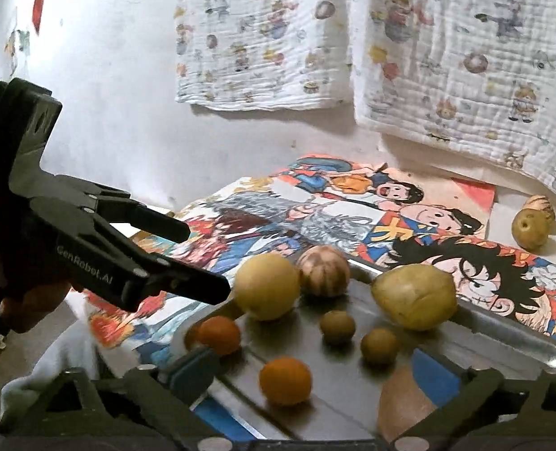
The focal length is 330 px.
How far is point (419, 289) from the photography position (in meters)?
0.24

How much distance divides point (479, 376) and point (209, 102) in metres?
0.82

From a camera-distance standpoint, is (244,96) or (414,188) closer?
(414,188)

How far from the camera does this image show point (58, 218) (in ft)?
0.48

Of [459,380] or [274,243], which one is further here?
[274,243]

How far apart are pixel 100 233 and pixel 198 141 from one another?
0.78 meters

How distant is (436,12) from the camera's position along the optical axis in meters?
0.39

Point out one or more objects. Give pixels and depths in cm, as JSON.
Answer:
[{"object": "striped brown fruit", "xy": [323, 270], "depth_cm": 29.3}, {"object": "round yellow fruit", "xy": [268, 286], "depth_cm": 26.8}, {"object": "yellow-green pear", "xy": [416, 296], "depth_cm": 23.5}, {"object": "sticker", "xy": [505, 280], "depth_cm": 29.9}, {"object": "metal tray", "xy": [530, 332], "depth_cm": 21.2}]

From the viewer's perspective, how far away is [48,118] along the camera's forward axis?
0.611 feet

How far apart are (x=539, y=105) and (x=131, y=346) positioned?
0.58 meters

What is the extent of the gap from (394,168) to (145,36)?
0.83 meters

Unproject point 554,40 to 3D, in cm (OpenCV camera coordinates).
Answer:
(36.1, -27.6, 28.8)

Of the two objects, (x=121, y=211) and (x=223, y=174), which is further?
(x=223, y=174)

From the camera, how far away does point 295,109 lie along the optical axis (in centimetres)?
61.9

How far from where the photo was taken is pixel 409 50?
1.405 ft

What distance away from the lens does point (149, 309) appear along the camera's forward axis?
321 millimetres

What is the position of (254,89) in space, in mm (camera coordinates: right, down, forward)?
(-57, -295, 686)

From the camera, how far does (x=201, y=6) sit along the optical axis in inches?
25.95
